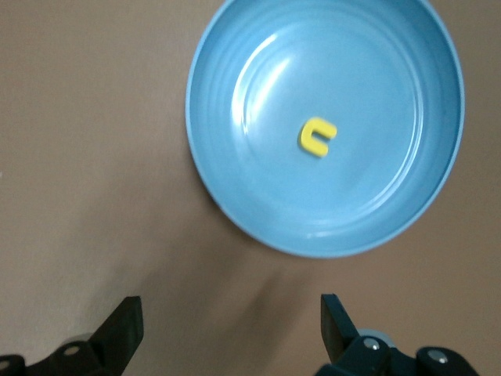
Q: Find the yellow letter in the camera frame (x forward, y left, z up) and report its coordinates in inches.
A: (8.5, -1.6, 1.5)
